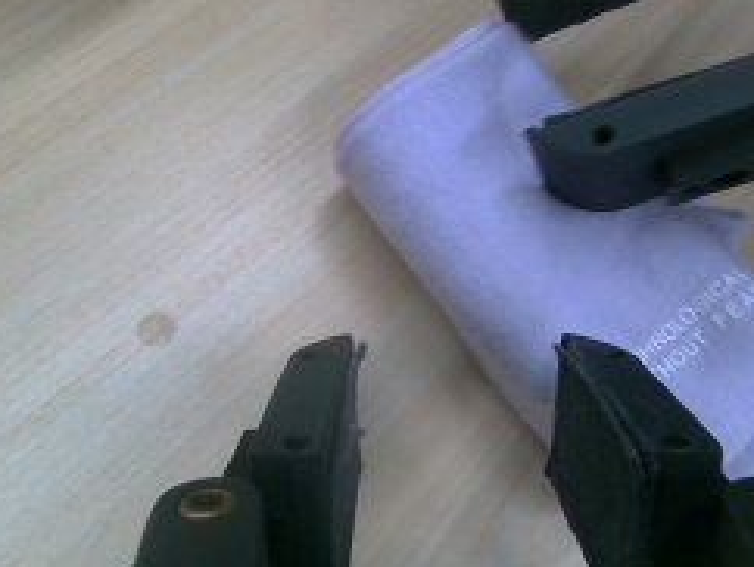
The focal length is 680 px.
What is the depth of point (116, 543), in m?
0.113
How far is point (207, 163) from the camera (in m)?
0.133
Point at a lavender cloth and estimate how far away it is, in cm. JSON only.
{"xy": [537, 269], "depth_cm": 11.5}
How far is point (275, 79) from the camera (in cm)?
14.1
